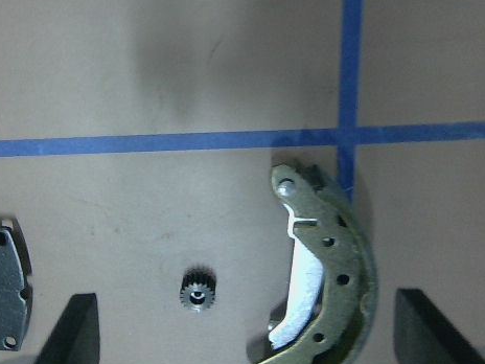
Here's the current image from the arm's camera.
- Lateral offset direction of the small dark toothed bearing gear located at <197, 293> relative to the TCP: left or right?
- The small dark toothed bearing gear located at <197, 293> is positioned to the gripper's left.
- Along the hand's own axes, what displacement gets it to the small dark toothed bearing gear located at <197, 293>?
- The hand-frame displacement from the fingertips to the small dark toothed bearing gear located at <197, 293> is 19 millimeters to the left, 57 millimeters down and 125 millimeters forward.
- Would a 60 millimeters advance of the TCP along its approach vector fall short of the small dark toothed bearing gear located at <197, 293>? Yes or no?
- Yes
